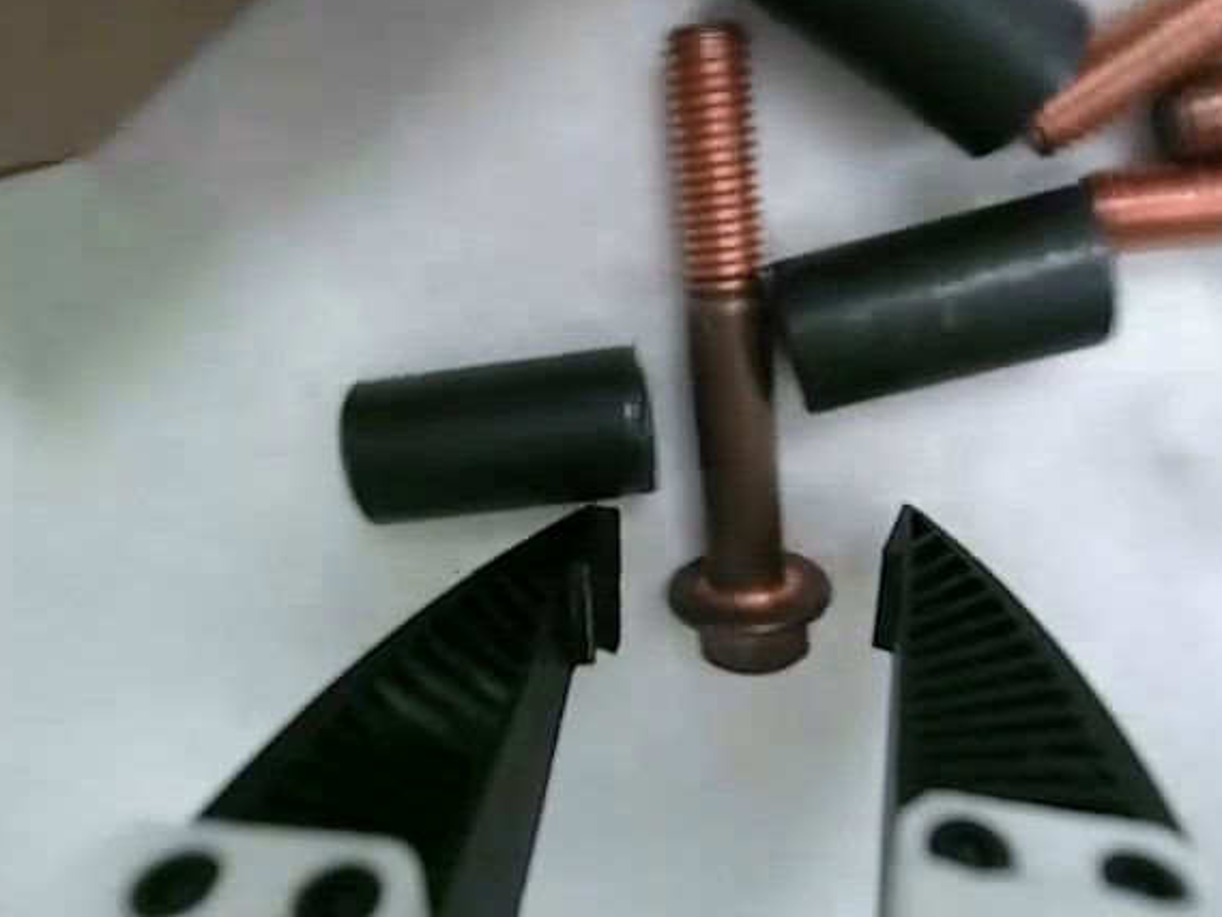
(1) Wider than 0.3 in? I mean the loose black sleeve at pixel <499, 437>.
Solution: Yes.
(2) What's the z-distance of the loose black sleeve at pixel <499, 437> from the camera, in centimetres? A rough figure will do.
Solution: Close to 12 cm.
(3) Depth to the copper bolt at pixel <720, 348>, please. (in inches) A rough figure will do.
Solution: 5 in or so.
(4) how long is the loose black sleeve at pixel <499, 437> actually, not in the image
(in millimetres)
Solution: around 38 mm
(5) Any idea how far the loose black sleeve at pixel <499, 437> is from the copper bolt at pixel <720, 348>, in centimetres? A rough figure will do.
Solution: Close to 3 cm.
